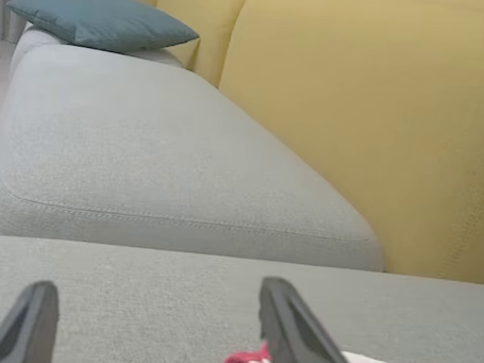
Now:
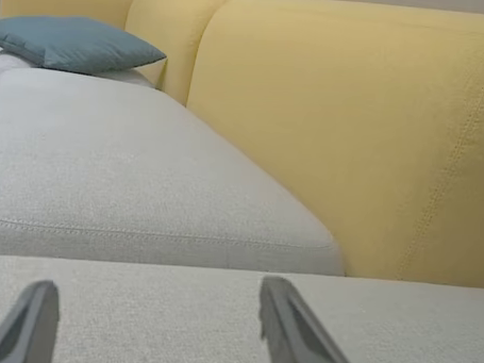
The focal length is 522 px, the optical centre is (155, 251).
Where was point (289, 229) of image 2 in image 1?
[328, 220]
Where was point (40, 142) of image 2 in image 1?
[72, 120]
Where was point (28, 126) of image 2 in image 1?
[59, 103]
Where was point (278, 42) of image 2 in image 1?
[320, 23]
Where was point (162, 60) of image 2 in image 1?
[194, 39]
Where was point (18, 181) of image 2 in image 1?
[49, 160]
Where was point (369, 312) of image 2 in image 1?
[419, 313]
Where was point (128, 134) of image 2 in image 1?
[161, 115]
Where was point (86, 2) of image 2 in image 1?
out of view
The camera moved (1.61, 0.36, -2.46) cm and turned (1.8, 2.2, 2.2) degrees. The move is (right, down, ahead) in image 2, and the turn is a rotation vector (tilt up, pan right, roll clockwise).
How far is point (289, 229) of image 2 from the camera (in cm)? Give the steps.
Match in image 1: (328, 220)
Lens distortion: small
Corrected for the turn = (328, 220) rotated by (-1.8, -2.2, -2.2) degrees = (305, 231)
Parallax in x = 305 - 289 = 16 px
Pixels from centre = 305 - 155 = 150 px
Depth = (focal length * move right - pixels from centre * move ahead) / parallax = (522 * 1.61 - 150 * (-2.46)) / 16 = (840.42 - (-369)) / 16 = 1209.42 / 16 = 75.6 cm
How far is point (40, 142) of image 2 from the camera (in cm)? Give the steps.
Match in image 1: (72, 120)
Lens distortion: small
Corrected for the turn = (72, 120) rotated by (-1.8, -2.2, -2.2) degrees = (47, 140)
Parallax in x = 47 - 40 = 7 px, too small to triangulate
Depth ≈ 82.6 cm
